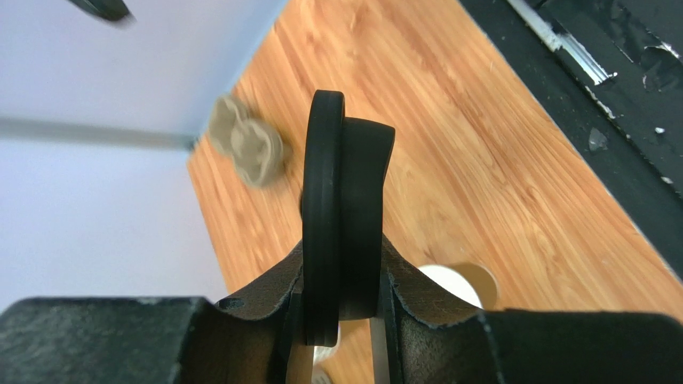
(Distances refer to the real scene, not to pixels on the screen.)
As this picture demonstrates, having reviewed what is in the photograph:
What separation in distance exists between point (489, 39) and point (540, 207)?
199mm

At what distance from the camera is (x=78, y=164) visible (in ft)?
2.36

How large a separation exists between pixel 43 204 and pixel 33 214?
0.03m

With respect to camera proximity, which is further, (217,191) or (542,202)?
(217,191)

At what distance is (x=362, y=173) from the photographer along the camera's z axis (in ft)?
0.32

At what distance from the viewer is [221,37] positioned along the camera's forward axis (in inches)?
27.03

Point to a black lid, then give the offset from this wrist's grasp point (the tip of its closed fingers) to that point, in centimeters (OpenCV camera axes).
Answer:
(325, 208), offset (-0.5, -1.6, -6.2)

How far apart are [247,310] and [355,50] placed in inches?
20.35

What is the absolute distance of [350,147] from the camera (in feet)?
0.33

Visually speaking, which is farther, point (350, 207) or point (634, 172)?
point (634, 172)

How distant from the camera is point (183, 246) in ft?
2.54

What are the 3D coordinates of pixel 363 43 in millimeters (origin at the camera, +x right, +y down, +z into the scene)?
(26, -226, 513)

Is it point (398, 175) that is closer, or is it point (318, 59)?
point (398, 175)

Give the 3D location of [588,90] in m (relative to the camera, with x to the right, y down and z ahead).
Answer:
(0.236, -0.102, 0.334)

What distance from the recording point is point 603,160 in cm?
33.5

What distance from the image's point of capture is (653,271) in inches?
12.13

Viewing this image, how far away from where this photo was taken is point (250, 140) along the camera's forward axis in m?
0.62

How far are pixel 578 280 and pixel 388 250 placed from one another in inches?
12.85
